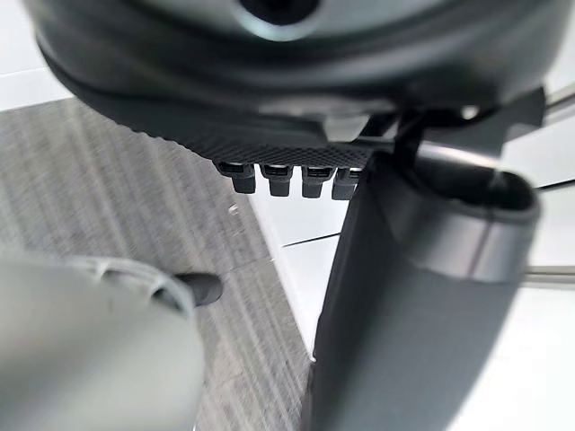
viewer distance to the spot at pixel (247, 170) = 11.7 cm.
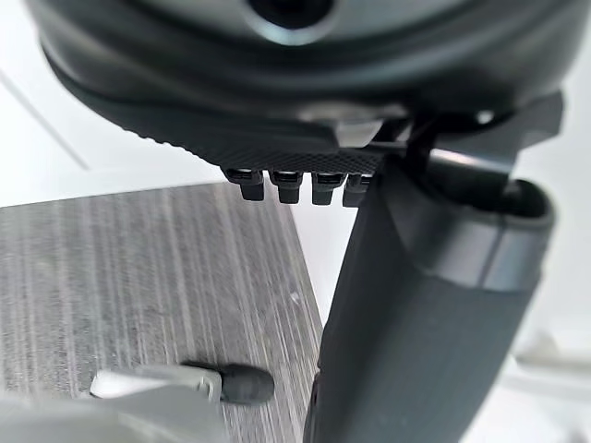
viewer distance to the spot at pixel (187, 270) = 58.2 cm.
